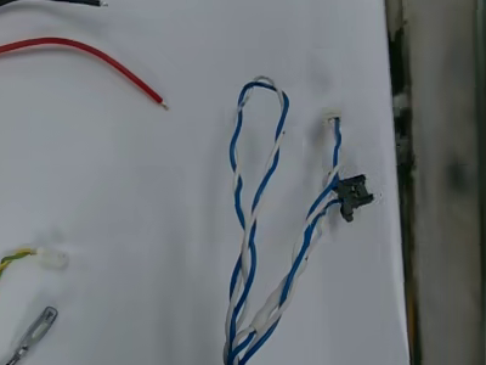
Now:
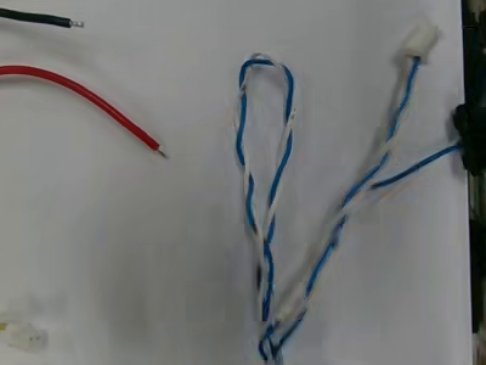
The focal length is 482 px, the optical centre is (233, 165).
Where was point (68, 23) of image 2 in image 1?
[98, 3]
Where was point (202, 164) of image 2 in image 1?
[196, 114]
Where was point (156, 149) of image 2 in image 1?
[159, 102]
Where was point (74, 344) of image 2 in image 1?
[92, 263]
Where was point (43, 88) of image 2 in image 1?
[71, 55]
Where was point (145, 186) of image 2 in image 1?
[151, 132]
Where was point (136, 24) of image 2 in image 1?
[146, 7]
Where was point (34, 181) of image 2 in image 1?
[62, 129]
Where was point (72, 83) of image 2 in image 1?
[96, 50]
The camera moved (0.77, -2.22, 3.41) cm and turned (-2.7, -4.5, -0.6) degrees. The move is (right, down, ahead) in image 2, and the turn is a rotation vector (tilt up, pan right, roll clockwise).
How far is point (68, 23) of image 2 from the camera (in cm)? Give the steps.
Same point in image 1: (98, 3)
Lens distortion: small
Corrected for the turn = (98, 3) rotated by (2.7, 4.5, 0.6) degrees = (138, -21)
Disparity in x = 138 - 68 = 70 px
Pixels from centre = 138 - 233 = -95 px
Depth = (focal length · move right - pixels from centre · move ahead) / disparity = (482 · 0.77 - (-95) · 3.41) / 70 = (371.14 - (-323.95)) / 70 = 695.09 / 70 = 9.9 cm
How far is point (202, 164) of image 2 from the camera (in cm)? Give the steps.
Same point in image 1: (196, 114)
Lens distortion: small
Corrected for the turn = (196, 114) rotated by (2.7, 4.5, 0.6) degrees = (234, 91)
Disparity in y = 91 - 164 = -73 px
Pixels from centre = 91 - 165 = -74 px
Depth = (focal length · move down - pixels from centre · move ahead) / disparity = (482 · (-2.22) - (-74) · 3.41) / (-73) = (-1070.04 - (-252.34)) / (-73) = -817.7 / (-73) = 11.2 cm
